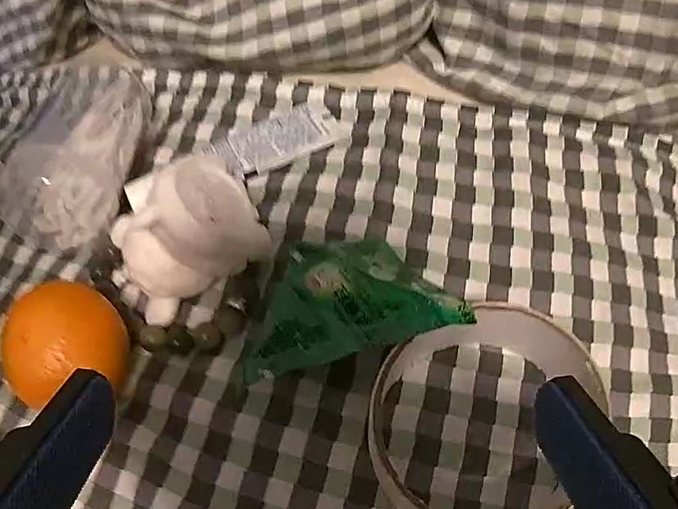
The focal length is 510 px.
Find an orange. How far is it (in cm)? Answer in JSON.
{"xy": [61, 328], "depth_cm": 16.5}
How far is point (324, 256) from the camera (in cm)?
17.7
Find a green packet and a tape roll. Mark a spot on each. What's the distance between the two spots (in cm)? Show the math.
Green packet: at (343, 299), depth ≈ 16.8 cm
Tape roll: at (512, 328), depth ≈ 18.0 cm
Gap in the image plane ≈ 6.6 cm
Depth gap = 18.0 - 16.8 = 1.2 cm
Total distance = √(gap in the image plane² + depth gap²) = √(6.6² + 1.2²) = 6.7 cm
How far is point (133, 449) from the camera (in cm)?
17.2
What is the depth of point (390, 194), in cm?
23.7
